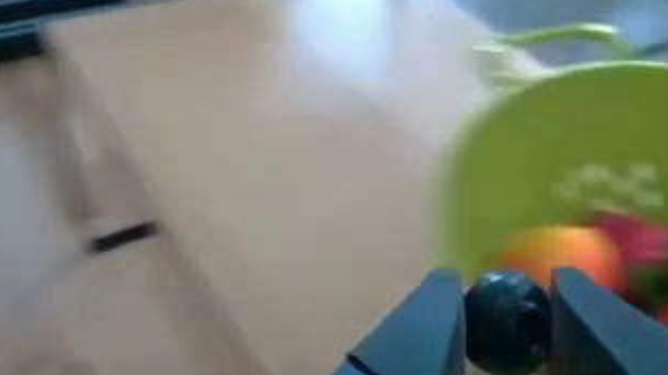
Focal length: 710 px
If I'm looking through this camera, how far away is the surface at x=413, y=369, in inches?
2.8 inches.
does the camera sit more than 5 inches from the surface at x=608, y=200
Yes.
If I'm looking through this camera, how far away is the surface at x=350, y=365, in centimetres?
7.2 centimetres.
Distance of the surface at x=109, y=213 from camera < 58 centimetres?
Yes.
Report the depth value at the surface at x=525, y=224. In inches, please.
8.1 inches.
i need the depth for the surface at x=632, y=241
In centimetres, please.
19.0 centimetres.
